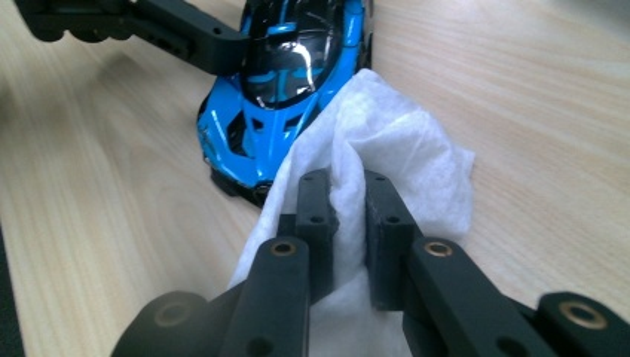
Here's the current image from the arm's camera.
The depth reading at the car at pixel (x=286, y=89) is 12.6 cm.
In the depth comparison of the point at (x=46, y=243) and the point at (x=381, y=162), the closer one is the point at (x=381, y=162).
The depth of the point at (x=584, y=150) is 10.9 cm.
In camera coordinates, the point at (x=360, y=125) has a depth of 9.2 cm.
